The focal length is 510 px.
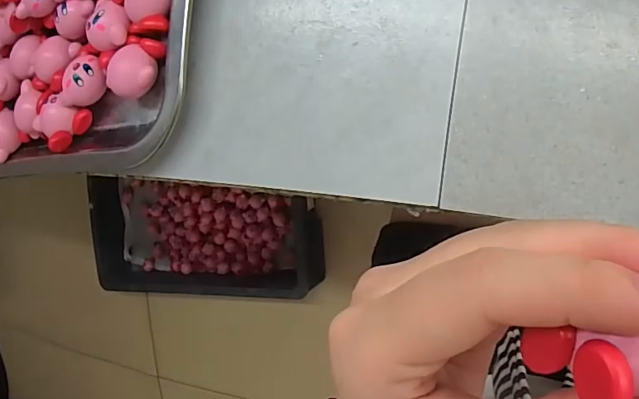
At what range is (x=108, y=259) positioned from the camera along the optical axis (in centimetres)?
120.6

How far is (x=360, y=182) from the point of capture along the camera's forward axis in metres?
0.24

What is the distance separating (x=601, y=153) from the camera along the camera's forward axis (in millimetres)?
201

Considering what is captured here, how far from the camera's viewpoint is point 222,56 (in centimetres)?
25.8

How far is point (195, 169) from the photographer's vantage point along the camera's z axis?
0.27m

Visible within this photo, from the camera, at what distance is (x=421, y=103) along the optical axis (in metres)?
0.23

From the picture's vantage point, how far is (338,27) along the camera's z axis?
237 millimetres

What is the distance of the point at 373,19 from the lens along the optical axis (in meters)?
0.23

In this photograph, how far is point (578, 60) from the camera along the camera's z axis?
0.20m

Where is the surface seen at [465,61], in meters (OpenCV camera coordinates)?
(0.063, -0.064, 0.219)
